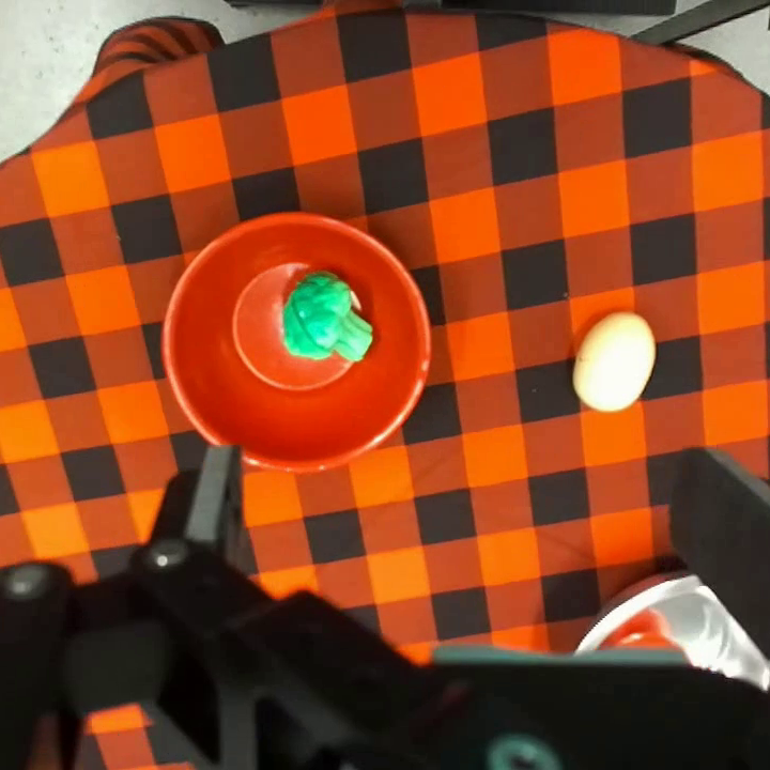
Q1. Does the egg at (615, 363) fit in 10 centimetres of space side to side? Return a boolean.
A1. true

